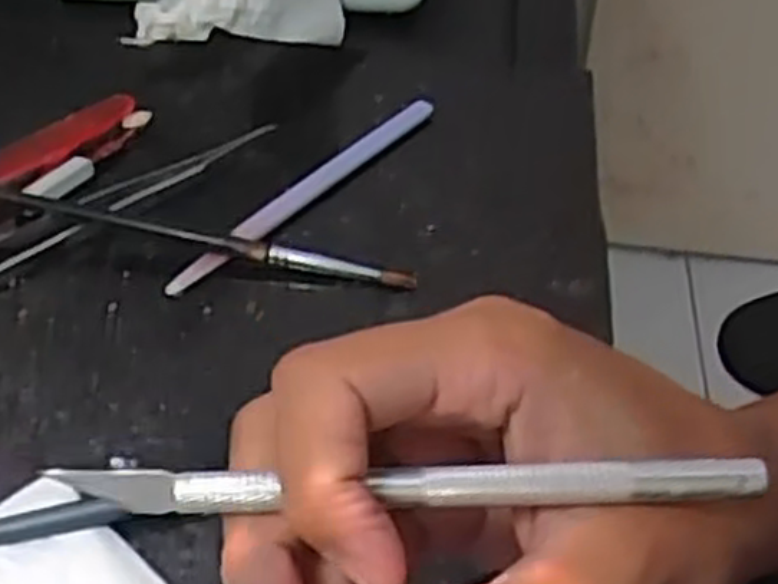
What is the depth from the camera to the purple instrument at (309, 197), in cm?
39.6
